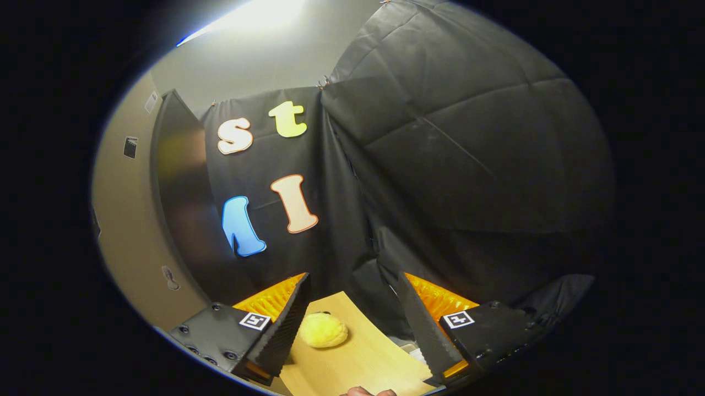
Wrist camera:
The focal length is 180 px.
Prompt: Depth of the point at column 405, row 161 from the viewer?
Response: approximately 52.1 centimetres

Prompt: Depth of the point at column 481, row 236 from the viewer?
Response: approximately 36.1 centimetres

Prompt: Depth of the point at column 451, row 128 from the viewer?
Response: approximately 33.7 centimetres

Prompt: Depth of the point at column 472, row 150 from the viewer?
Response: approximately 31.1 centimetres

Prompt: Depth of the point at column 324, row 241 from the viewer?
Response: approximately 85.3 centimetres

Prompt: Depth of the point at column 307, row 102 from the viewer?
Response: approximately 87.0 centimetres

